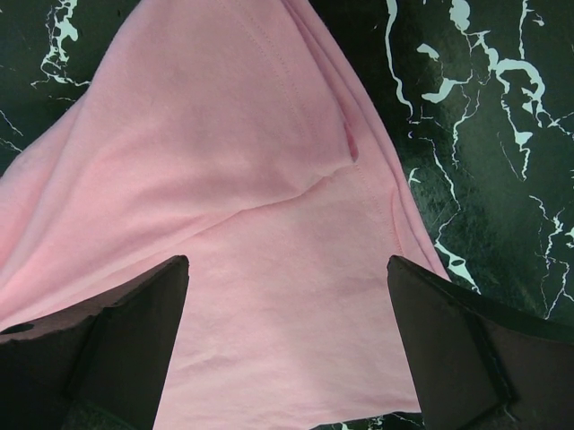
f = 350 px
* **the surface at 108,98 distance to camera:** 18.5 centimeters.
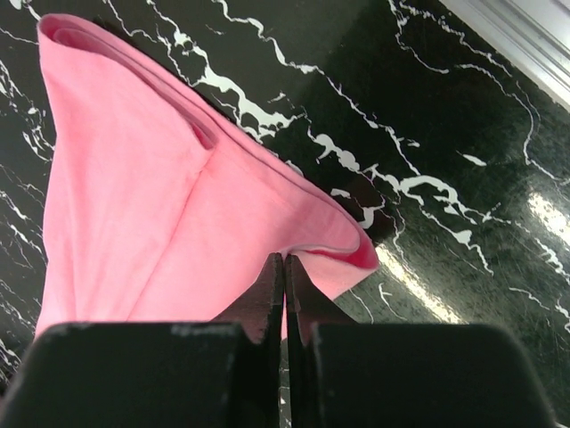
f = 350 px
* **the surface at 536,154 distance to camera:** 14.9 centimeters.
